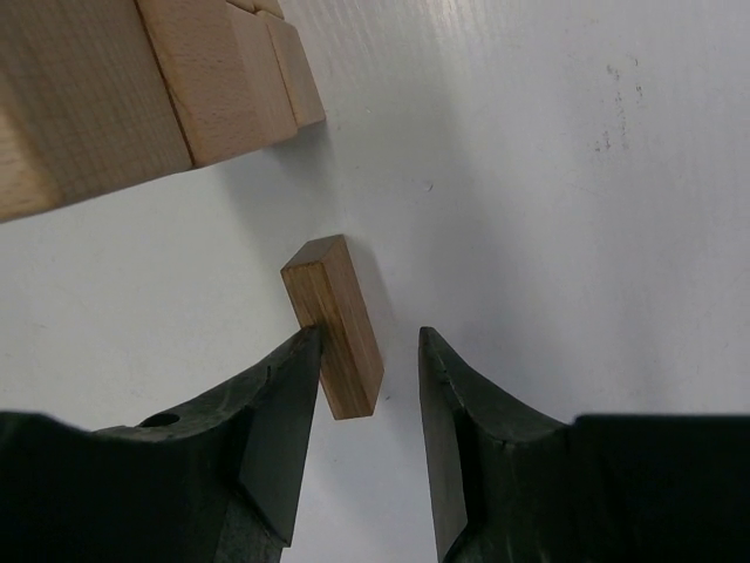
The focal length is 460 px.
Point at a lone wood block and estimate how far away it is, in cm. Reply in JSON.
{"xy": [332, 317], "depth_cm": 14.7}
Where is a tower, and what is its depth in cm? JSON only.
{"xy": [116, 93], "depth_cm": 5.4}
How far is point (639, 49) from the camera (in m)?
0.14
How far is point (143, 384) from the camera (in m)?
0.20
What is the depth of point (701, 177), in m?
0.15
